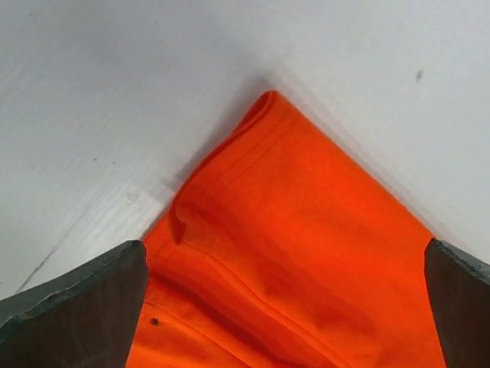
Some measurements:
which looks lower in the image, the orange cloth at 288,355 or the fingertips the orange cloth at 288,355
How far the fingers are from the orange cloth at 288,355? 16.7 cm
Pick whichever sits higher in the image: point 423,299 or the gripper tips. the gripper tips
